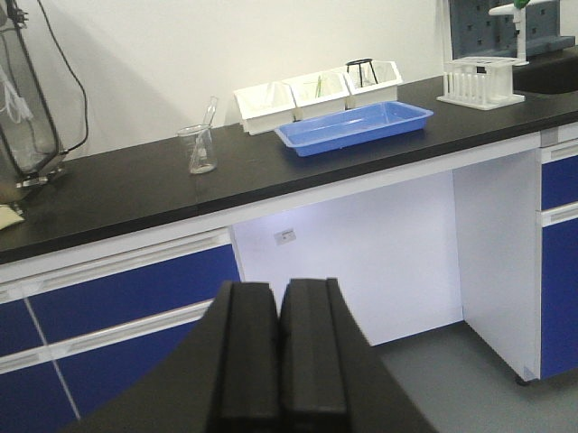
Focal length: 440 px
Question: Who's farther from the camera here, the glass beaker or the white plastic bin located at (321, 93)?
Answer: The white plastic bin.

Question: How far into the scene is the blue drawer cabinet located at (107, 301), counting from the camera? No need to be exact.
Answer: 859 millimetres.

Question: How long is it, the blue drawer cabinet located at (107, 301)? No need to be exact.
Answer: 384 millimetres.

